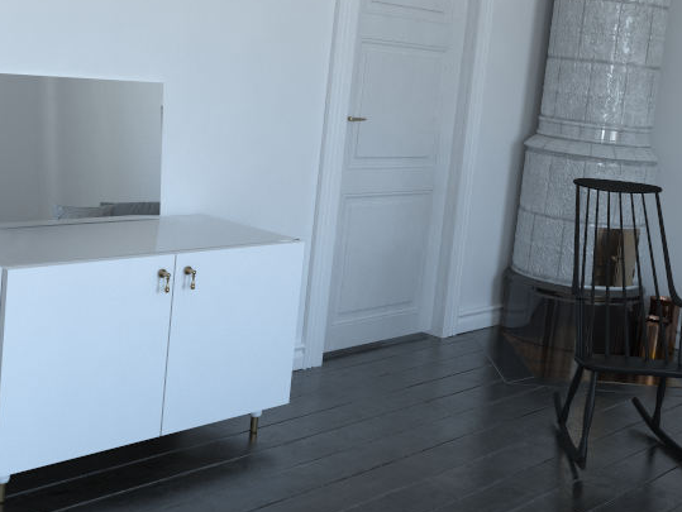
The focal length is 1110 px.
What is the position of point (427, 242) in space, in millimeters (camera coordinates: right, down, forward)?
(440, -72, 5671)

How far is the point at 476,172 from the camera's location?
5788 mm

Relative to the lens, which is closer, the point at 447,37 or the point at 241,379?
the point at 241,379

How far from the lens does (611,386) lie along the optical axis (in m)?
5.23

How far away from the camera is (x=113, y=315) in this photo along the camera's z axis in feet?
11.4

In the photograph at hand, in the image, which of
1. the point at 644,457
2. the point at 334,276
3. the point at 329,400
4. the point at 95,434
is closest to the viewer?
the point at 95,434

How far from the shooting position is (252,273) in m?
3.89

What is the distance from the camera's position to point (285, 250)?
399 cm

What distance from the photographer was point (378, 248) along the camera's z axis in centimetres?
539

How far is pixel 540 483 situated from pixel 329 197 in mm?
1629

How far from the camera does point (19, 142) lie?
12.2 feet

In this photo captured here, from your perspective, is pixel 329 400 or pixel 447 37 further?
pixel 447 37

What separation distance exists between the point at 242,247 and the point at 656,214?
3.07m

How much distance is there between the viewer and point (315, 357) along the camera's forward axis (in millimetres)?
5069

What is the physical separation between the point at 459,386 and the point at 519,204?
5.00 feet

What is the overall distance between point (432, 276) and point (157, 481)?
2.42m

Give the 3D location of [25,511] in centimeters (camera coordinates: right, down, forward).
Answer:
(-92, 75, 337)

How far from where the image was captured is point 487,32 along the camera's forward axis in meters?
5.56

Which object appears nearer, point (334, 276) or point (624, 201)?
point (334, 276)

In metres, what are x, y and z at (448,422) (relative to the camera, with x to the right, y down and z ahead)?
(0.43, 0.67, 4.50)

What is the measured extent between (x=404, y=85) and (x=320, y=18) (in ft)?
2.41

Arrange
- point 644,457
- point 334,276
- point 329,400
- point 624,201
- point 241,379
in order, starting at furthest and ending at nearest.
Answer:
1. point 624,201
2. point 334,276
3. point 329,400
4. point 644,457
5. point 241,379

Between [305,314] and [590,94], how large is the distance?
191 centimetres
